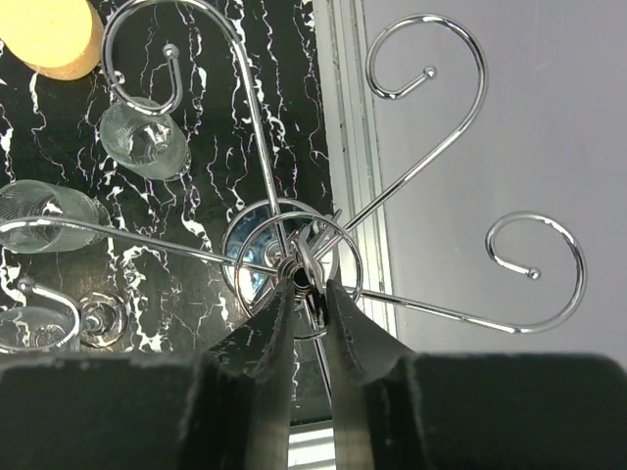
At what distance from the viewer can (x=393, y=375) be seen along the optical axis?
0.041 meters

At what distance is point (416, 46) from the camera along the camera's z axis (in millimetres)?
398

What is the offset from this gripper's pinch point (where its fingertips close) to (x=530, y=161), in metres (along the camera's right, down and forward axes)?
(0.141, -0.070, 0.100)

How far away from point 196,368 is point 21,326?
0.368 meters

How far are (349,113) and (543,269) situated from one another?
338mm

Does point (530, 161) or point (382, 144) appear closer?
point (530, 161)

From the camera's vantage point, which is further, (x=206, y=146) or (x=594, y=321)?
(x=206, y=146)

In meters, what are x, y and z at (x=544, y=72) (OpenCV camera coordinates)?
(0.137, -0.100, 0.229)

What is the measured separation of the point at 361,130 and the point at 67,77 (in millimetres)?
367

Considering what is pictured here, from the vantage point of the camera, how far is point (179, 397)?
32 mm

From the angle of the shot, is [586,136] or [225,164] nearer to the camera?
[586,136]

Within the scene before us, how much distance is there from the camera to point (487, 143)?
291mm

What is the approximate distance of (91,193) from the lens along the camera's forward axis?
1.520 ft

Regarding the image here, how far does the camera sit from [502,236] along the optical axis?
28.5cm

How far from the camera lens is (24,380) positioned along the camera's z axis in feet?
0.108

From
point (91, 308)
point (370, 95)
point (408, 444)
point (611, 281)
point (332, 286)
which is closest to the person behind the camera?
point (408, 444)

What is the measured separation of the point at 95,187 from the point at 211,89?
0.612ft

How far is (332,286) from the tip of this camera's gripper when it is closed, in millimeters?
19

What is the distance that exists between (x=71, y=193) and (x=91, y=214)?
0.103ft

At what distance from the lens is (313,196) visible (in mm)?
496

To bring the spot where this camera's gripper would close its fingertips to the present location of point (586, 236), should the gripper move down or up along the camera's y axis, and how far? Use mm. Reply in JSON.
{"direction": "up", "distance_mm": 21}

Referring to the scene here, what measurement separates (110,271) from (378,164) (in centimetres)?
37.1

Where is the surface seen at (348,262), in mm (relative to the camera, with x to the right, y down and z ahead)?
(40, 31, 503)

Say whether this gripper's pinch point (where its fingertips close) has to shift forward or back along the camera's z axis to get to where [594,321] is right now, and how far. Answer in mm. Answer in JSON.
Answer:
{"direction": "forward", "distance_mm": 67}

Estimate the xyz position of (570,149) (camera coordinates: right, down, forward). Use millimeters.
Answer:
(145, -51, 217)

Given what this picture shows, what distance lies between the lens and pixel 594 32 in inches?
7.70

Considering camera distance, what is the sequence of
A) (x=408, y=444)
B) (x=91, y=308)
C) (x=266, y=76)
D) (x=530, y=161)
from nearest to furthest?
(x=408, y=444) < (x=530, y=161) < (x=91, y=308) < (x=266, y=76)
